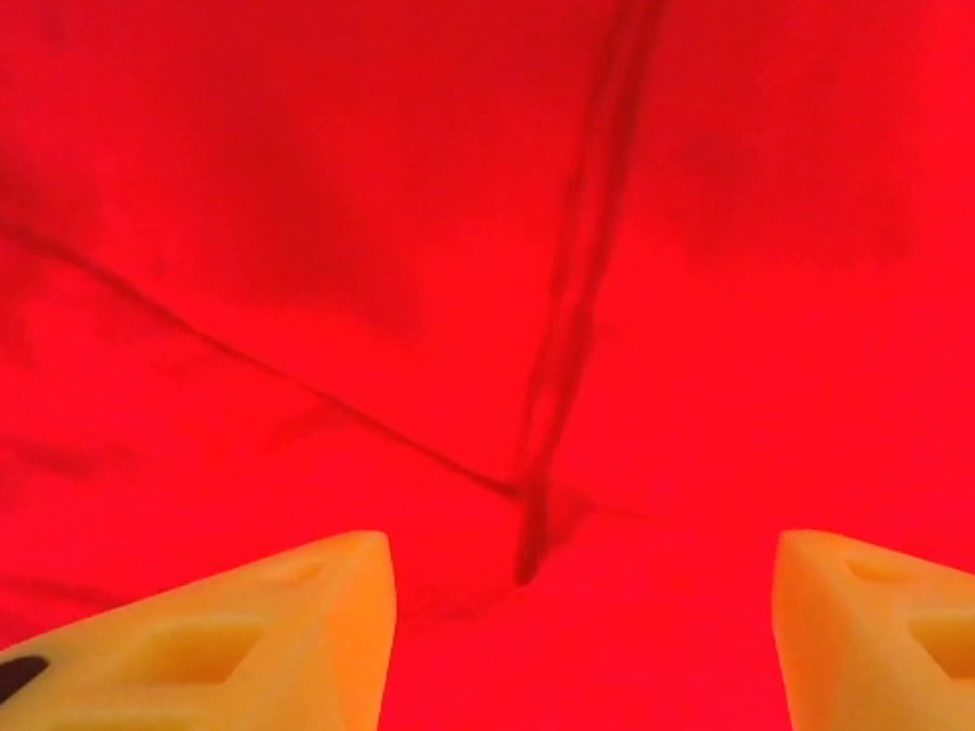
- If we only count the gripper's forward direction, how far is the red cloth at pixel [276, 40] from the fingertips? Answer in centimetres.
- 4.5 centimetres
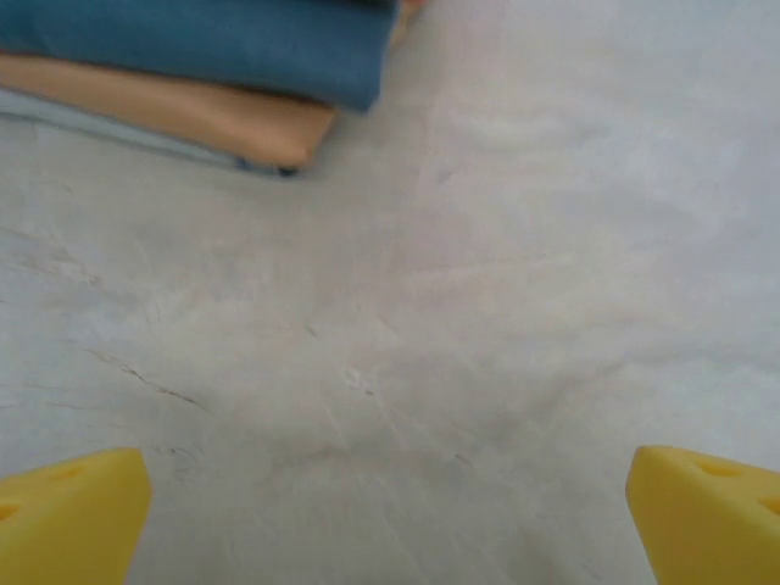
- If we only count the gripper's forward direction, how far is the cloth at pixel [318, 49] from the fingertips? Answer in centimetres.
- 9.1 centimetres
